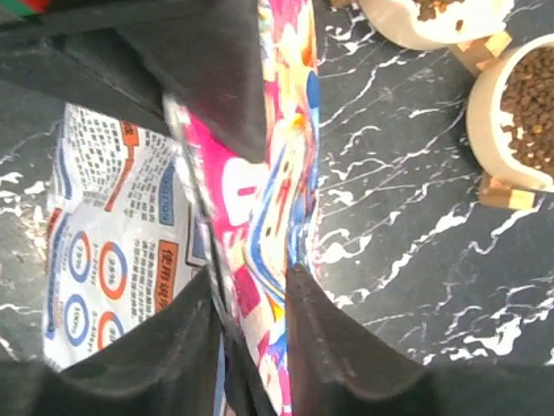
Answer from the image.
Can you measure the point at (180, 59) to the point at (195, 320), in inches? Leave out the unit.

1.9

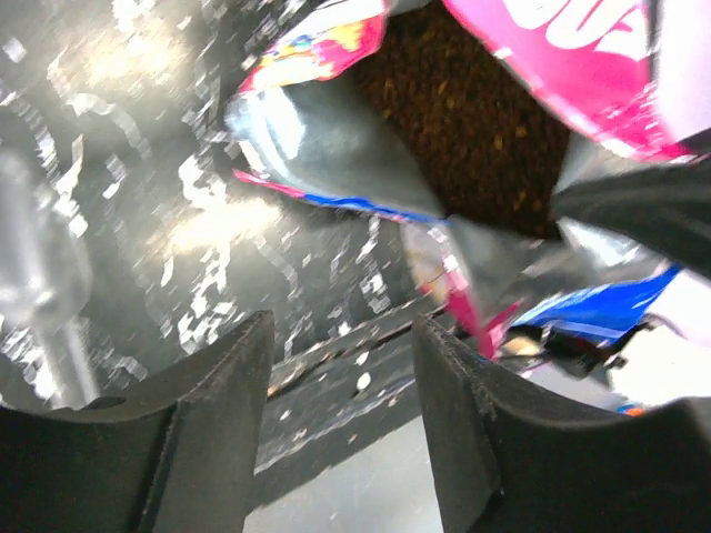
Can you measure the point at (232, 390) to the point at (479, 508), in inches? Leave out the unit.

2.1

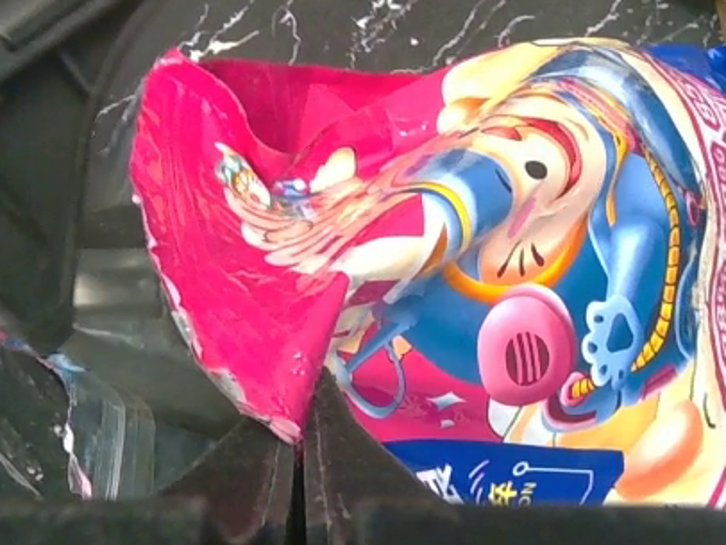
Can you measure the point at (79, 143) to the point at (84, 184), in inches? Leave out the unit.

0.5

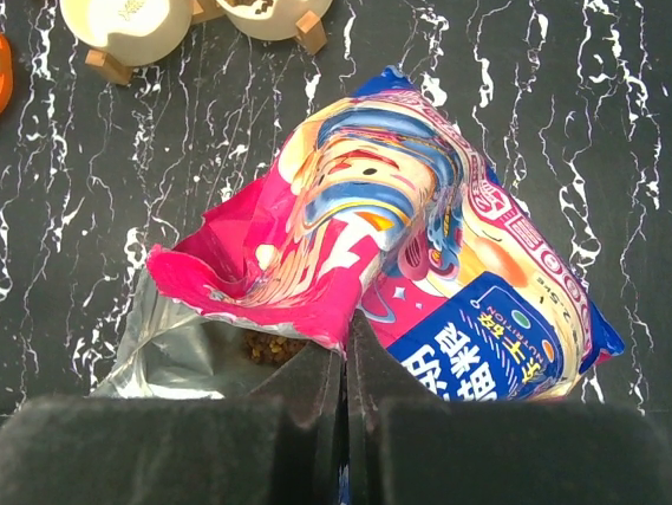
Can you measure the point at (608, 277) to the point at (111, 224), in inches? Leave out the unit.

19.8

